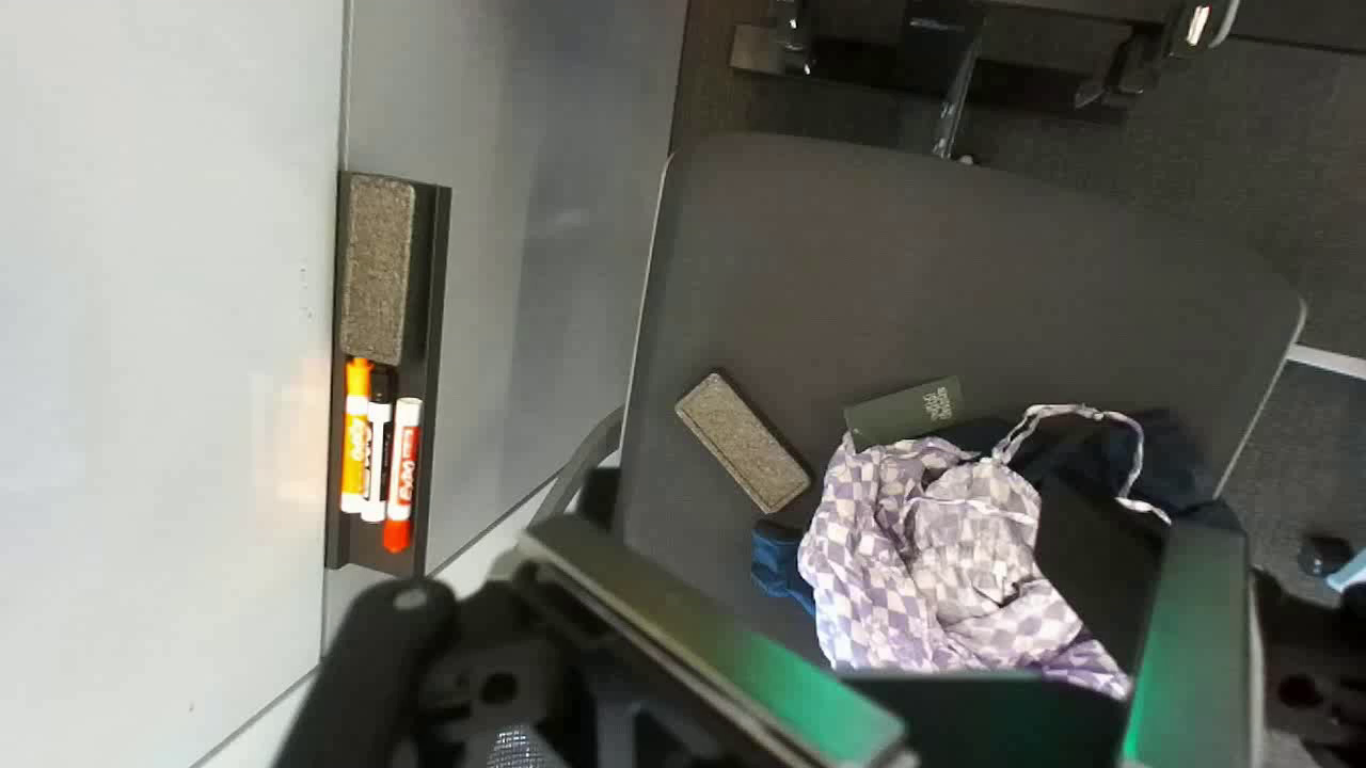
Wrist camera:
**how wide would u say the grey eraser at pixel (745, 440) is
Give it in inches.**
about 2.1 inches

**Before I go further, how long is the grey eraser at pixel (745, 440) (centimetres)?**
about 13.0 centimetres

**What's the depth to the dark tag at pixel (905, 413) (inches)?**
about 25.4 inches

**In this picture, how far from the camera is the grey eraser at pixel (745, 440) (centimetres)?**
about 66.7 centimetres

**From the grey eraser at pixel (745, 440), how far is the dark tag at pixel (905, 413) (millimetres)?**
about 134 millimetres

